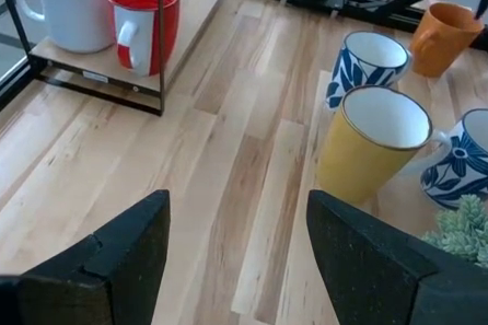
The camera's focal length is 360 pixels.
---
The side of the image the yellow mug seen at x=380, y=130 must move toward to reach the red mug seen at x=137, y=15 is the left.
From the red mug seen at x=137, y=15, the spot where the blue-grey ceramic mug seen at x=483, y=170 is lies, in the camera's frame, 37 centimeters right, 17 centimeters down and 2 centimeters back.
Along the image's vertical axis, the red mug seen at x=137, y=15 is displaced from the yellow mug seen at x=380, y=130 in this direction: up.
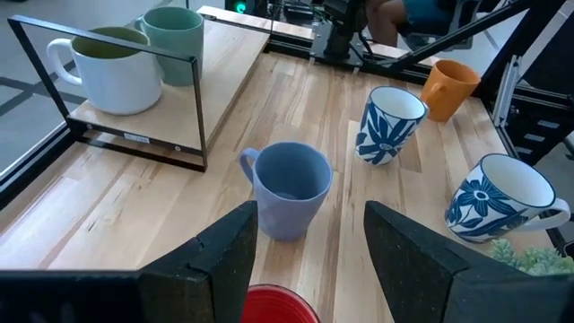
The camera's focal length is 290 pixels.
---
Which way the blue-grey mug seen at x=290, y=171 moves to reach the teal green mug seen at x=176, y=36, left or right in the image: left.
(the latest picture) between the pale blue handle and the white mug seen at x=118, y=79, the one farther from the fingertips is the white mug.
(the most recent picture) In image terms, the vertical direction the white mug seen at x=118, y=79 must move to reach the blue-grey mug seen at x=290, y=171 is down.
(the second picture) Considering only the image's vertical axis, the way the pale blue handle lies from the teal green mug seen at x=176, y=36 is down.
